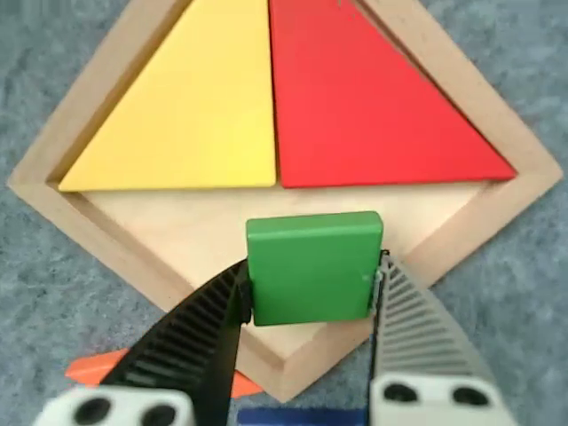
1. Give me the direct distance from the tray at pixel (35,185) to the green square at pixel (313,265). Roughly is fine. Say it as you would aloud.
Nine centimetres.
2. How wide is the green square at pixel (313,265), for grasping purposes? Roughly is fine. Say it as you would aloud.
Four centimetres.
